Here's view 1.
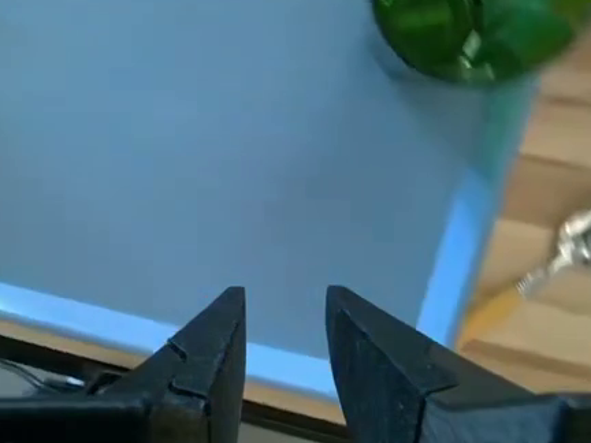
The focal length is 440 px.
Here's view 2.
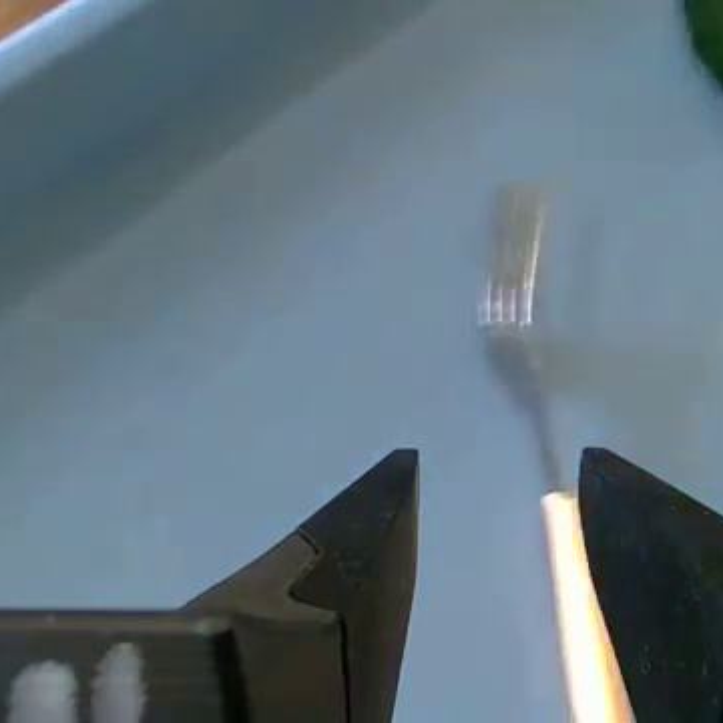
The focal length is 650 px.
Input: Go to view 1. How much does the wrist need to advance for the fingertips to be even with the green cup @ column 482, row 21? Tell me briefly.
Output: Estimated 4.1 inches.
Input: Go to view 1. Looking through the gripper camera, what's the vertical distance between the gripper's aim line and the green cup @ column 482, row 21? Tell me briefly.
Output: Estimate: 2.8 inches up.
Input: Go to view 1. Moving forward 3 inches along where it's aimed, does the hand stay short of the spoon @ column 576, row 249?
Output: Yes
